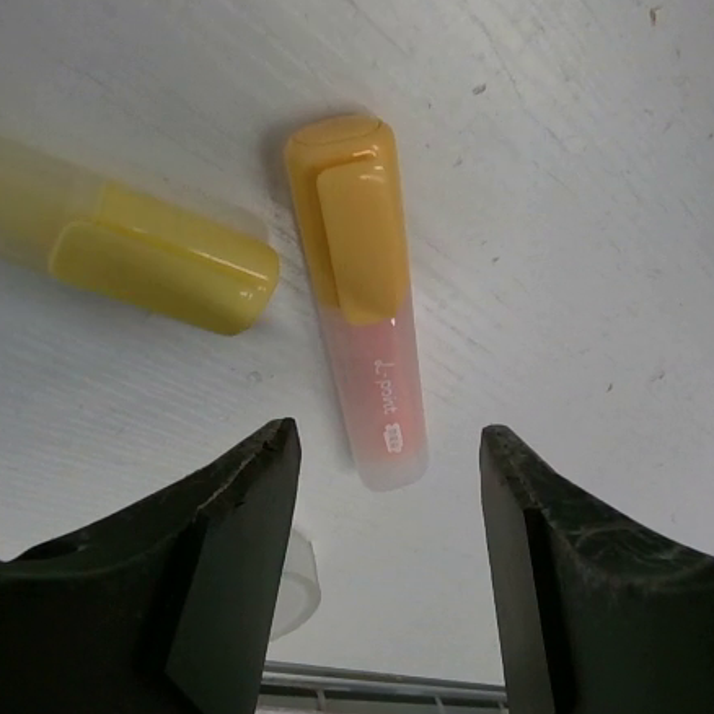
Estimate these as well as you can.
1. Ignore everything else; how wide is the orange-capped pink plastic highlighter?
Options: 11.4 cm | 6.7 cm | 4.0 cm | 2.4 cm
2.4 cm
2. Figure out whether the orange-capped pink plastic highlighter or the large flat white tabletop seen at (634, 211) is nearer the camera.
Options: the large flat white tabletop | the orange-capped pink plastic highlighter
the orange-capped pink plastic highlighter
